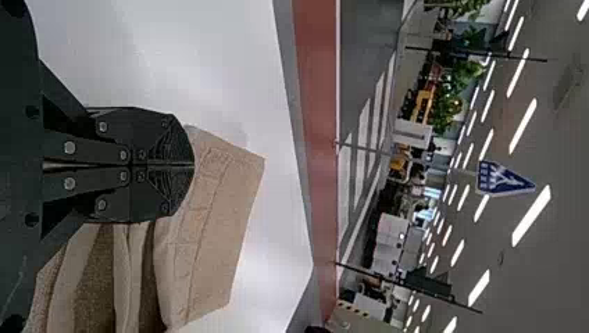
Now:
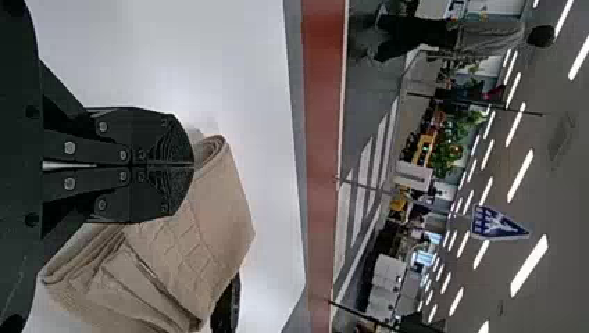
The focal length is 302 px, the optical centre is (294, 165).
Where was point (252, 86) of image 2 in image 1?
[225, 42]
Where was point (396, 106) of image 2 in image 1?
[393, 62]
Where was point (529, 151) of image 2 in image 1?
[533, 101]
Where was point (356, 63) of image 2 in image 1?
[351, 19]
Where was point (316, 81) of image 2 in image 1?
[308, 39]
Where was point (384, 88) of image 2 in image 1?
[380, 43]
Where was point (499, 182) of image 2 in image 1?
[500, 135]
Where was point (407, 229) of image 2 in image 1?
[408, 187]
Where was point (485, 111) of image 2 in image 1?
[485, 61]
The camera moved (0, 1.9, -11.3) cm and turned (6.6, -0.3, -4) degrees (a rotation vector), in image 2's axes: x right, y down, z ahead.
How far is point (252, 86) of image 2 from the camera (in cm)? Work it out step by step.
In image 1: (225, 42)
Lens distortion: small
Without the rotation = (225, 42) rotated by (-6.6, 0.3, 4) degrees = (237, 77)
Parallax in x = 237 − 252 = -15 px
Pixels from centre = 237 − 294 = -57 px
Depth = (focal length × move right − pixels from centre × move ahead) / parallax = (302 × 0 − (-57) × (-11.3)) / (-15) = (0 − 644.1) / (-15) = -644.1 / (-15) = 42.9 cm
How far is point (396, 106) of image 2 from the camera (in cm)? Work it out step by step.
In image 1: (393, 62)
Lens distortion: small
Without the rotation = (393, 62) rotated by (-6.6, 0.3, 4) degrees = (397, 106)
Parallax in x = 397 − 396 = 1 px, too small to triangulate
Depth ≈ 647.6 cm
